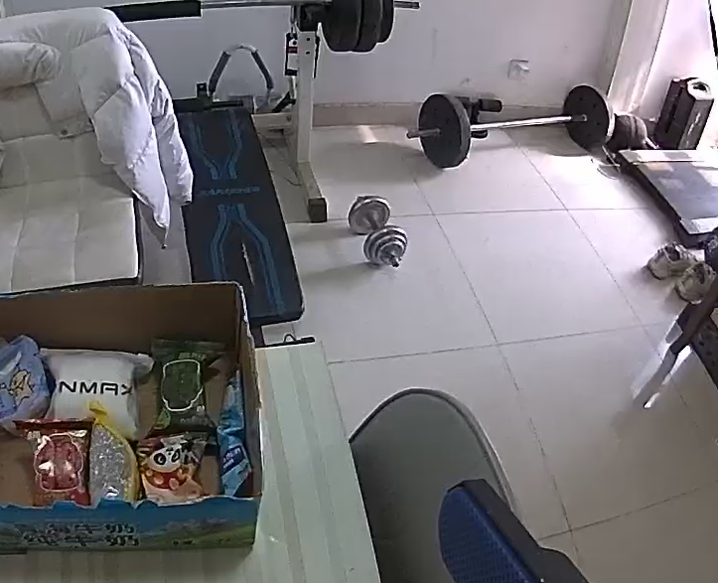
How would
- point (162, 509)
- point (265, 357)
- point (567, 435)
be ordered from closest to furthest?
point (162, 509)
point (265, 357)
point (567, 435)

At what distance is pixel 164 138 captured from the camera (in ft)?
4.618

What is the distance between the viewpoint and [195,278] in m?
1.609

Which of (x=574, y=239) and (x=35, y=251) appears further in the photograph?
(x=574, y=239)

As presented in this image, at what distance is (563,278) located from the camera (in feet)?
6.502

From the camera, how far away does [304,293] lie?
1765mm

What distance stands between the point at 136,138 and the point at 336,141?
1170mm

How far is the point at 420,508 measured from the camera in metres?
0.558

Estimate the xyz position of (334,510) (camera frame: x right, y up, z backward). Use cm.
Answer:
(-1.7, -21.9, -59.7)

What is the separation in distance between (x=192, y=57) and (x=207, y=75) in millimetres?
93

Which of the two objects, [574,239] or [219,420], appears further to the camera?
[574,239]

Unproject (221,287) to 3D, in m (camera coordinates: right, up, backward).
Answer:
(-0.144, 0.004, -0.637)

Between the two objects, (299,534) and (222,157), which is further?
(222,157)

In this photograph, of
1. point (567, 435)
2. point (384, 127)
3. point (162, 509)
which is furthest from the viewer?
point (384, 127)

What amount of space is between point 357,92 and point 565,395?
1.422 m

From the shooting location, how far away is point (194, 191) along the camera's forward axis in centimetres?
176.3

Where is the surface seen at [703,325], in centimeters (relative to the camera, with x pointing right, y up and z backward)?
(114.6, -9.7, -177.5)

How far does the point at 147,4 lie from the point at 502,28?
4.700 feet

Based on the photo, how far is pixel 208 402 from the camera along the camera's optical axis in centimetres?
65.0

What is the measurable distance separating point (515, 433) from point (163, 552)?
1171 mm

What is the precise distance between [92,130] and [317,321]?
2.566ft

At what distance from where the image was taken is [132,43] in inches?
49.01

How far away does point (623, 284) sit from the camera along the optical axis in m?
2.017
